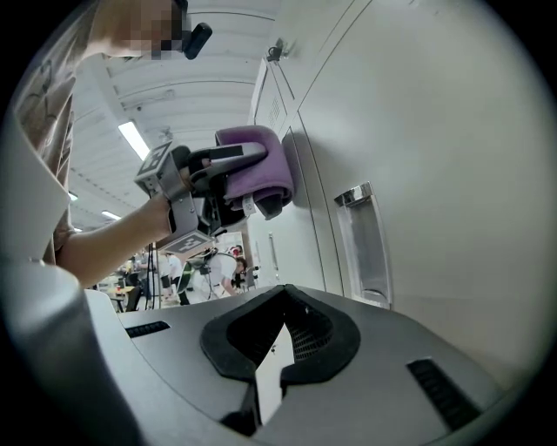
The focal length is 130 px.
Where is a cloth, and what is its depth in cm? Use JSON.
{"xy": [267, 179], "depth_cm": 16.0}
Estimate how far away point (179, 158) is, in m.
0.134
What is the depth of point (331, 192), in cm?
12.8
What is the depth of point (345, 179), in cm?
10.8
